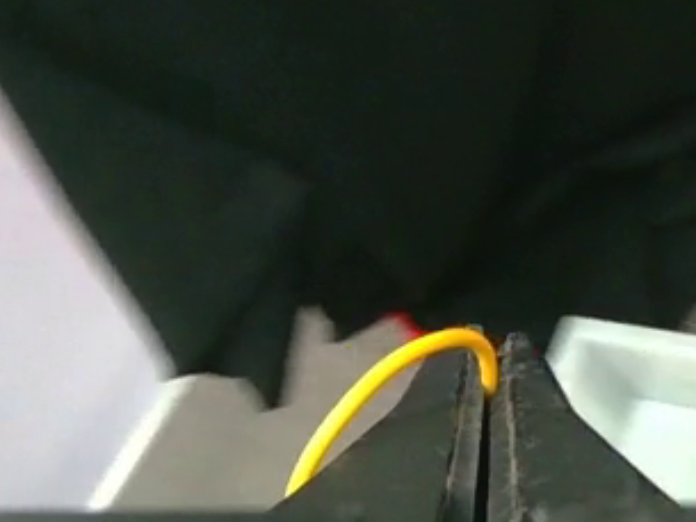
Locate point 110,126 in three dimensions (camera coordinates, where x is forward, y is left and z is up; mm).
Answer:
(370, 83, 49)

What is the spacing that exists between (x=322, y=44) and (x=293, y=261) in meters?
0.089

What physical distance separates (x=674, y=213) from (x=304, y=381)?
0.990ft

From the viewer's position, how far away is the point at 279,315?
41.2 centimetres

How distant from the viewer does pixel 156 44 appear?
13.97 inches

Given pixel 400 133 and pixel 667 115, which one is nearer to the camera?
pixel 400 133

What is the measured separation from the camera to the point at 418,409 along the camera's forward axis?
0.109 m

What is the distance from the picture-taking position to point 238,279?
392mm

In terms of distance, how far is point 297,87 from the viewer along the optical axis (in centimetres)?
38.3

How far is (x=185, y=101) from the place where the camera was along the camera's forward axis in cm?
37.2

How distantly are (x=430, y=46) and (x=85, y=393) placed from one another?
559 millimetres

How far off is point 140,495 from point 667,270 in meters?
0.441

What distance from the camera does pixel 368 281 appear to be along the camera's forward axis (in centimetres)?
51.0

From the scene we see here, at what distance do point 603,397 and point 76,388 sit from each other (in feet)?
1.652

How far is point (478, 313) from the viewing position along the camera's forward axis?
23.88 inches

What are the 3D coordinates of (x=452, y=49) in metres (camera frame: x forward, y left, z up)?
(0.432, -0.047, 0.094)

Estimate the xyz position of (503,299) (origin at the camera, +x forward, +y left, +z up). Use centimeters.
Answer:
(59.9, -9.7, -2.4)

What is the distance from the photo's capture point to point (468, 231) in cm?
56.1

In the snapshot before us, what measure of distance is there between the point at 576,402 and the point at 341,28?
0.789 feet
